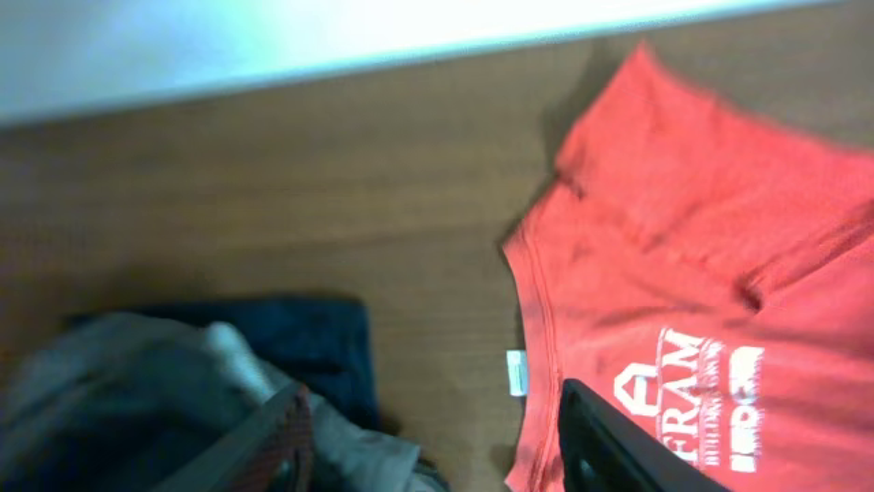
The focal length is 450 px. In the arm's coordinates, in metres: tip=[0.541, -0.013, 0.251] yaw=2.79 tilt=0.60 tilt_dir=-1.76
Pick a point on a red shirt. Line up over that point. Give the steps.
Red shirt: pixel (690, 248)
Spot straight below the gripper: (473, 335)
Gap right in the picture ~ 0.166 m
Gap up in the picture ~ 0.067 m
Picture right, in the arm's axes = (cos(yaw), sin(yaw)) = (cos(2.79), sin(2.79)) = (-0.939, 0.344)
Picture up, in the arm's axes = (-sin(yaw), cos(yaw)) = (-0.344, -0.939)
Move = gap right * picture right + gap up * picture up = 0.166 * (-0.939, 0.344) + 0.067 * (-0.344, -0.939) = (-0.179, -0.006) m
New position = tip + move = (0.541, -0.013) + (-0.179, -0.006) = (0.362, -0.019) m
Length of the move = sqrt((-0.179)**2 + (-0.006)**2) = 0.179 m
Lined up already (within 0.02 m)? 0.179 >= 0.02, so no
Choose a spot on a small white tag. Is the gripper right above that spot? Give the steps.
Small white tag: pixel (516, 360)
Spot straight below the gripper: (473, 335)
Gap right in the picture ~ 0.033 m
Gap up in the picture ~ -0.019 m
Picture right, in the arm's axes = (cos(yaw), sin(yaw)) = (cos(2.79), sin(2.79)) = (-0.939, 0.344)
Picture up, in the arm's axes = (-sin(yaw), cos(yaw)) = (-0.344, -0.939)
Move = gap right * picture right + gap up * picture up = 0.033 * (-0.939, 0.344) + (-0.019) * (-0.344, -0.939) = (-0.024, 0.029) m
New position = tip + move = (0.541, -0.013) + (-0.024, 0.029) = (0.517, 0.016) m
Length of the move = sqrt((-0.024)**2 + 0.029**2) = 0.038 m
Lined up (within 0.02 m)? 0.038 >= 0.02, so no
